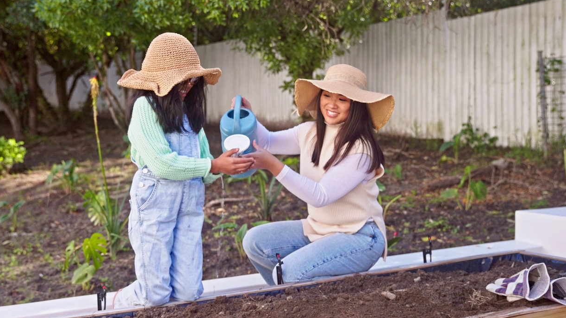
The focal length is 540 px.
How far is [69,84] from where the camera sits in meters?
18.5

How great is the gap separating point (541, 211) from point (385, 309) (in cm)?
153

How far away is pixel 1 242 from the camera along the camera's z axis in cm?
442

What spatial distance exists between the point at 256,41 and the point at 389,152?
92.5 inches

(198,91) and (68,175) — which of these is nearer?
(198,91)

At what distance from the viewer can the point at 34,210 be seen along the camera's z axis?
540 cm

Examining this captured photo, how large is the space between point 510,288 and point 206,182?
4.29 feet

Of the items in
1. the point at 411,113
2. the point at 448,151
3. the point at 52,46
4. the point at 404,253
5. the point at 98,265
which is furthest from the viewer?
the point at 52,46

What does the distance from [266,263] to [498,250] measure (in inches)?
51.6

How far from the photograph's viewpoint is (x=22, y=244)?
4332mm

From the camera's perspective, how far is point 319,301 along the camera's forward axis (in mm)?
2112

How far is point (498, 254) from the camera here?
282cm

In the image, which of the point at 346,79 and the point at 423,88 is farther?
the point at 423,88

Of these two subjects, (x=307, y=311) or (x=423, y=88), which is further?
(x=423, y=88)

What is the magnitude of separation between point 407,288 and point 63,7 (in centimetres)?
473

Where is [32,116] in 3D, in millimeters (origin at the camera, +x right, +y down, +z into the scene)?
(-5219, -891, 11228)

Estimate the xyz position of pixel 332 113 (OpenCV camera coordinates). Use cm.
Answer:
(24, -22, 263)

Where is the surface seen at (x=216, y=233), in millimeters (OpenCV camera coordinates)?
(-518, 581, 4233)

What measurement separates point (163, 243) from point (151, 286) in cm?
18

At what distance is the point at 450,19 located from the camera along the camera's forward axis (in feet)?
28.5

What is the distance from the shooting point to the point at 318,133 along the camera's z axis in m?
2.70

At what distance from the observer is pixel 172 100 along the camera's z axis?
2.24 meters

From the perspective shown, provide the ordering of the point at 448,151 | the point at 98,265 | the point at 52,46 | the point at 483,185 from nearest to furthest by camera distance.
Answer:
the point at 98,265
the point at 483,185
the point at 448,151
the point at 52,46
